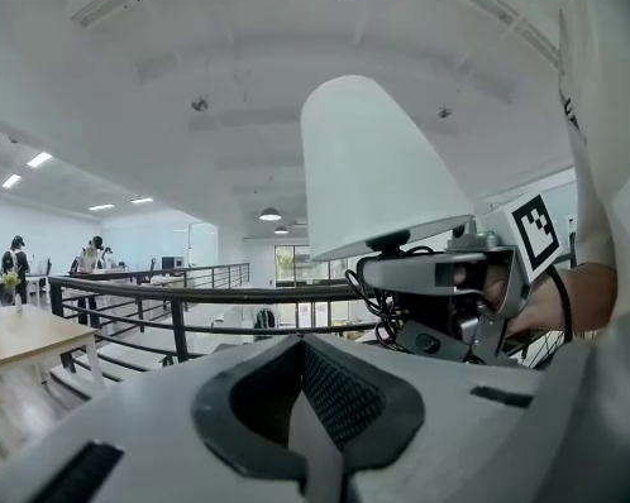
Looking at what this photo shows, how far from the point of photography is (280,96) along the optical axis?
2.396 meters

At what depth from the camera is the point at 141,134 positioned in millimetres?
1799

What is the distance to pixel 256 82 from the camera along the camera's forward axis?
203.6 centimetres

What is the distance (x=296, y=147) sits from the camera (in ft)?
12.272

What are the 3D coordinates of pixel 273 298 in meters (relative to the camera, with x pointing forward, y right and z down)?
(0.999, -0.219, 0.258)

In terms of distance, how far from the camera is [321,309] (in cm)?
909.9

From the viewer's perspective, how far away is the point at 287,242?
8.527m

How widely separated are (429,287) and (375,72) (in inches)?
123.18

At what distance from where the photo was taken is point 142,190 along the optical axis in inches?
84.84

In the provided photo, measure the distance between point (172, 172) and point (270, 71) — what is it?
2.406 m

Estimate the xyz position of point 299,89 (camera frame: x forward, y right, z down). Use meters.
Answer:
(2.294, -0.185, -2.422)

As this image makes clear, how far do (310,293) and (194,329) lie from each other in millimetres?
724

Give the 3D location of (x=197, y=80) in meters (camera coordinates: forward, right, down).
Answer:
(1.690, -1.498, -2.276)

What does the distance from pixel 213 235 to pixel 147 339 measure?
3.943 m

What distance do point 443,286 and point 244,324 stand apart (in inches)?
376.74

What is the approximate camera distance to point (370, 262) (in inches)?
6.72

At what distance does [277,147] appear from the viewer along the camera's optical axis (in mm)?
3658
